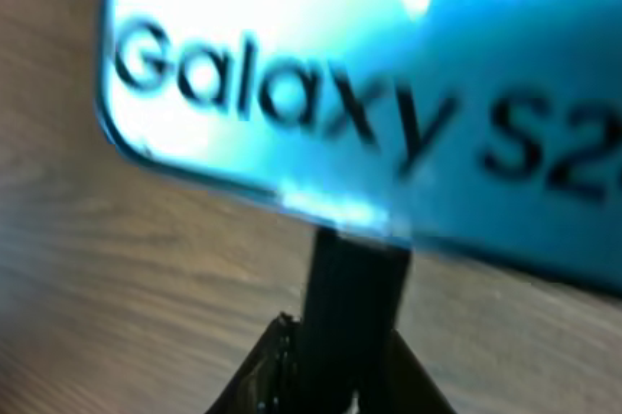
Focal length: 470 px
[request] Where is the phone vertically relative to where my hand is pointing, in the wrist camera image?
A) down: 6 centimetres
B) up: 6 centimetres
[reply] B
[request] Identify whether the phone is left or right of the gripper in the image.
A) left
B) right
[reply] B
[request] Please report the distance between the lens and the phone. A rough figure will do.
[reply] 5 centimetres.
